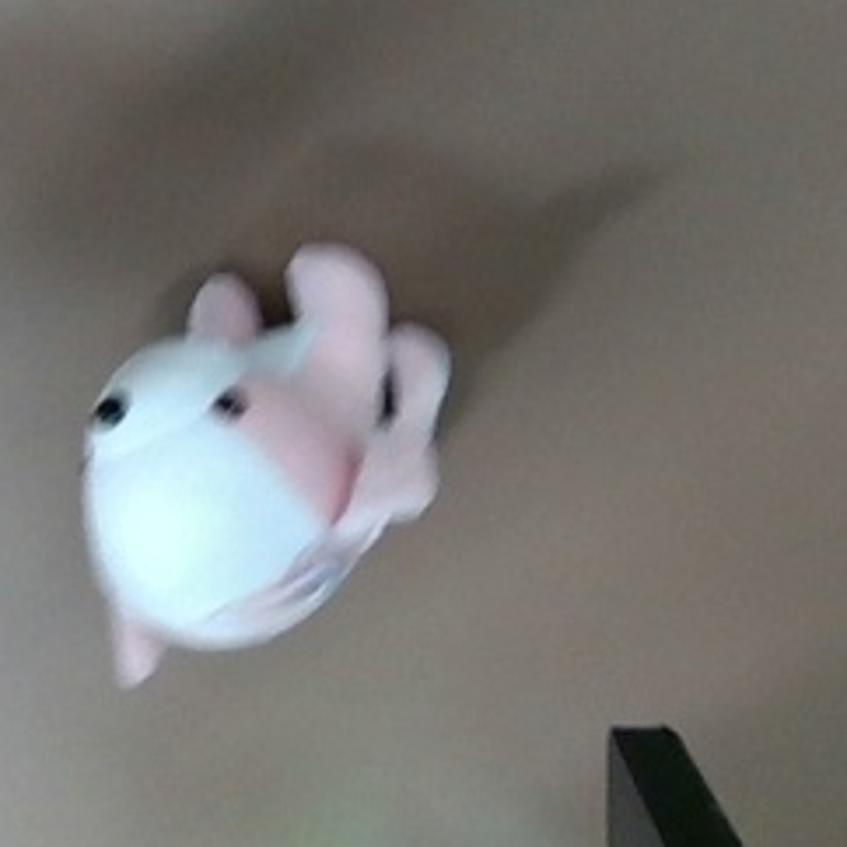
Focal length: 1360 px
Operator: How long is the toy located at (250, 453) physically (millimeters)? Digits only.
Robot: 157
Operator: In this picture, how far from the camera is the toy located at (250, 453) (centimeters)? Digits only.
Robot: 47.3
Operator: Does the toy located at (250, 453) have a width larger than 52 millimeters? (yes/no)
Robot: yes
